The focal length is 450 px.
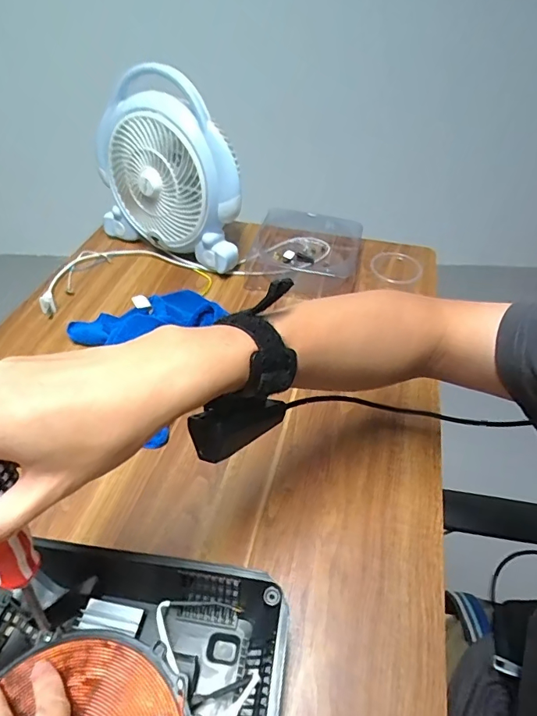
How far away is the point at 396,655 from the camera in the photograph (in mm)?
360

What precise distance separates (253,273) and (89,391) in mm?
517

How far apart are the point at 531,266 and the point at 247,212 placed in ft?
5.548

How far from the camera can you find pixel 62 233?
1974mm

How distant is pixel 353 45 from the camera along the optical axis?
386 mm

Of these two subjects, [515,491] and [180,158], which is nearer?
[515,491]

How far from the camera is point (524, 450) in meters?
0.559

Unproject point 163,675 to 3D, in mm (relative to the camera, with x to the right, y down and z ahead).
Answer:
(-72, 217, 305)

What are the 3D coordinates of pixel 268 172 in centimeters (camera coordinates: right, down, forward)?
(-0.1, -31.5, 76.0)

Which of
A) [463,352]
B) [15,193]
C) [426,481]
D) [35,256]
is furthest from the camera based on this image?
[35,256]

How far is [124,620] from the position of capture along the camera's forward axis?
345 millimetres

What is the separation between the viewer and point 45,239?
2039 millimetres

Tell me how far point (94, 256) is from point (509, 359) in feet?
2.176

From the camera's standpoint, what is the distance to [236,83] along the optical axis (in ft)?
2.542

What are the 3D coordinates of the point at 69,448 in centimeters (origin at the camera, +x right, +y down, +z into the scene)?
(-9.6, 4.3, 21.5)

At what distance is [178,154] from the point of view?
0.650 meters

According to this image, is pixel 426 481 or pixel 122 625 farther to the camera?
pixel 426 481

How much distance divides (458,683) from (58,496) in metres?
0.462

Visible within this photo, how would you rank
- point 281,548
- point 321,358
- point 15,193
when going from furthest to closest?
point 15,193, point 281,548, point 321,358

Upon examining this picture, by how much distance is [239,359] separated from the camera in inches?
10.17

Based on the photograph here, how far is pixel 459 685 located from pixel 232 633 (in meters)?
0.269

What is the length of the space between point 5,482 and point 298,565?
0.271 m

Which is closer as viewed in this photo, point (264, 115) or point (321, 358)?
point (321, 358)
